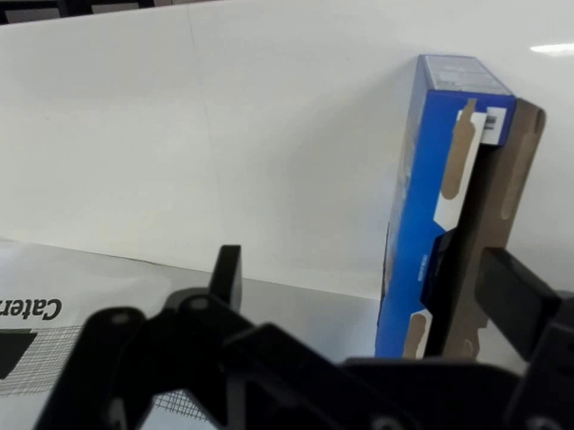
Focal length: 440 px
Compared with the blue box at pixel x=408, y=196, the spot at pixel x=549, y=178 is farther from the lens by 5.0 inches.
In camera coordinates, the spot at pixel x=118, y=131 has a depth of 15.8 inches.
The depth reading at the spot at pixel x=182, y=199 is 16.6 inches.
